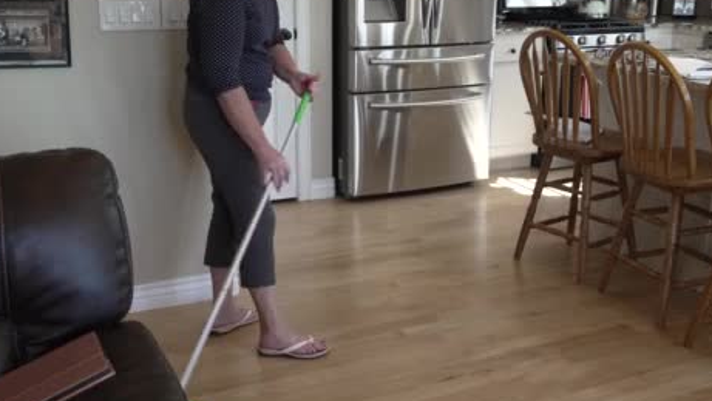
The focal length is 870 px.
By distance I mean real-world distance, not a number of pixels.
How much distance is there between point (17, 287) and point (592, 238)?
2802mm

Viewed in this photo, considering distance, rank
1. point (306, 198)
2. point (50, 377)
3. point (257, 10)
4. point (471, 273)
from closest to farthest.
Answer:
1. point (50, 377)
2. point (257, 10)
3. point (471, 273)
4. point (306, 198)

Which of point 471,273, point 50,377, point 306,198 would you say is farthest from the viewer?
point 306,198

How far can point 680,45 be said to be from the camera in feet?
18.2

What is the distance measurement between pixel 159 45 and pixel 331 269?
122 cm

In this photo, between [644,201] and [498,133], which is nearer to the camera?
[644,201]

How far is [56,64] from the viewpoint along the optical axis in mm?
2809

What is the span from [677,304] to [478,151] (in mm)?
1815

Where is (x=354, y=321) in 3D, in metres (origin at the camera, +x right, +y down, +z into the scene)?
(-0.01, 0.44, 3.13)

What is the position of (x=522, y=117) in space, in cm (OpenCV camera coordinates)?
(101, -50, 522)

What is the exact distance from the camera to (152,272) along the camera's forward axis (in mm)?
3155

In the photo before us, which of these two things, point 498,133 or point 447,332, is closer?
point 447,332

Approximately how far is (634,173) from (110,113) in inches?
72.6

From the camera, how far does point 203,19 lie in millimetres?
2419

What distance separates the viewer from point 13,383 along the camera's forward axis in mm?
1600

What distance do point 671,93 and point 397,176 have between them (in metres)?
2.03

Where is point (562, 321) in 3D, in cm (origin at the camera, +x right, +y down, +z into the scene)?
(75, 44, 313)

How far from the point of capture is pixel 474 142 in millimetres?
4842

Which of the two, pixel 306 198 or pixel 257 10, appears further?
pixel 306 198

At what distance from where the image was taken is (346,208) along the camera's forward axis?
451 cm

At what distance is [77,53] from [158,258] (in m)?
0.78

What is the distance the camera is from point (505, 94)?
5.10 m

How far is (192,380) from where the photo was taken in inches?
106
